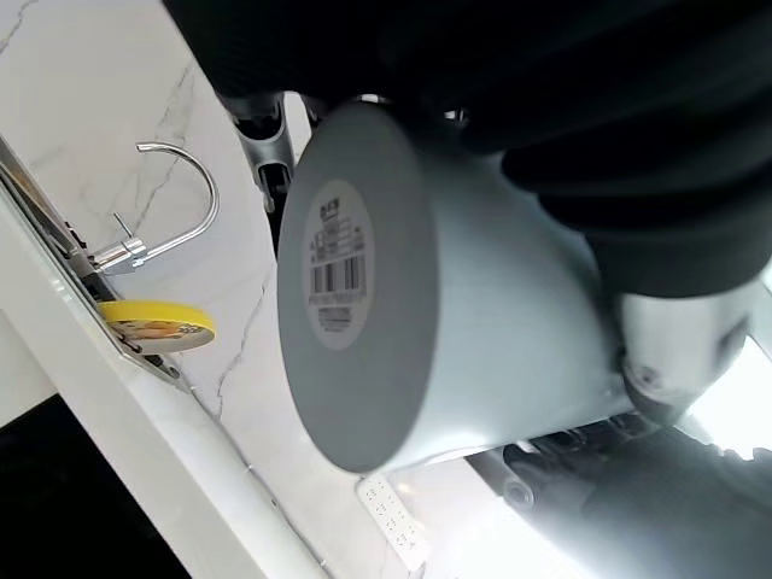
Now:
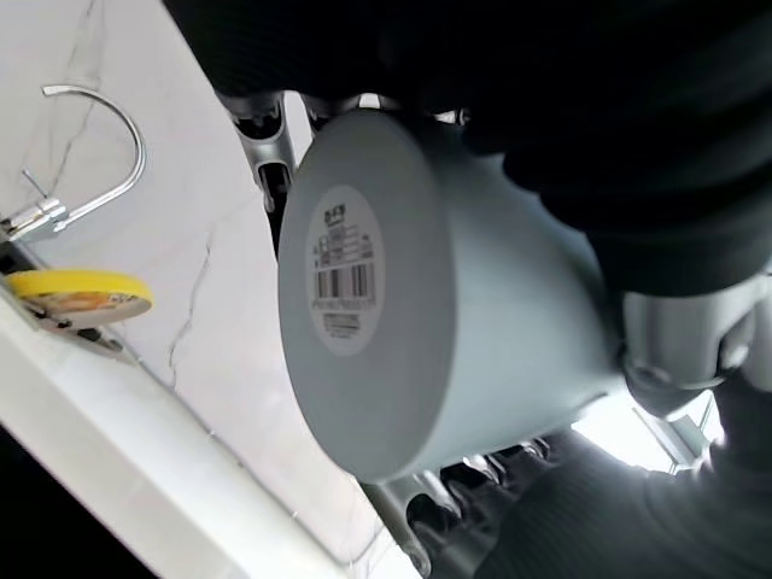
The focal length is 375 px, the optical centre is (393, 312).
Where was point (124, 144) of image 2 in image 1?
[201, 194]
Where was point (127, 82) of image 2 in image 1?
[208, 142]
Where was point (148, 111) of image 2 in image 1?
[224, 166]
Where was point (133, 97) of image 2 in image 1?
[212, 154]
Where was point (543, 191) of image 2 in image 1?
on the gripper
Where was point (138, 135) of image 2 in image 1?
[213, 187]
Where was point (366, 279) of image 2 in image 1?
moved
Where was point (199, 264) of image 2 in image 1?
[254, 302]
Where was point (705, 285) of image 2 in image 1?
on the gripper
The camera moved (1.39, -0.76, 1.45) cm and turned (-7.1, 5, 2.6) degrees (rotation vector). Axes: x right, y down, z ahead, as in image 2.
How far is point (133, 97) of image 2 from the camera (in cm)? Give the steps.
Same point in image 1: (212, 154)
Lens distortion: small
Corrected for the turn = (212, 154) rotated by (7.1, -5, -2.6) degrees = (147, 96)
Parallax in x = 147 − 133 = 14 px
Pixels from centre = 147 − 393 = -246 px
Depth = (focal length × move right − pixels from centre × move ahead) / parallax = (375 × 1.39 − (-246) × 1.45) / 14 = (521.25 − (-356.7)) / 14 = 877.95 / 14 = 62.7 cm
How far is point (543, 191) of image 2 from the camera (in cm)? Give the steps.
Same point in image 1: it moves with the camera, so can't triangulate
Depth by eye ≈ 5.9 cm
